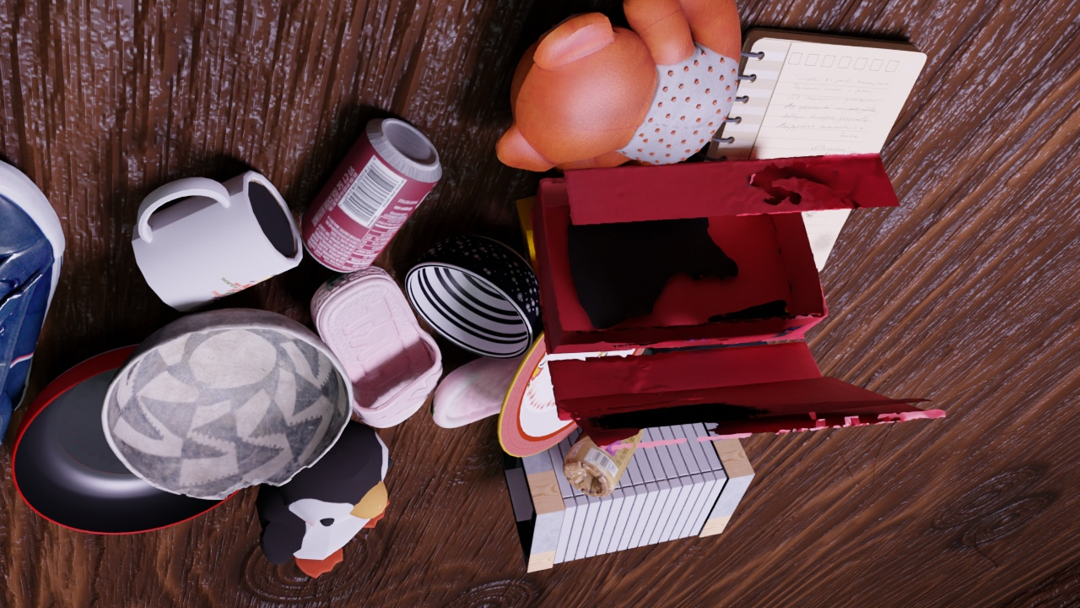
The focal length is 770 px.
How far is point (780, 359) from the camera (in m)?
0.48
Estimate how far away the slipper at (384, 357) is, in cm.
69.9
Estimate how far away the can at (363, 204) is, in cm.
57.7
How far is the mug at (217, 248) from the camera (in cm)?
55.4
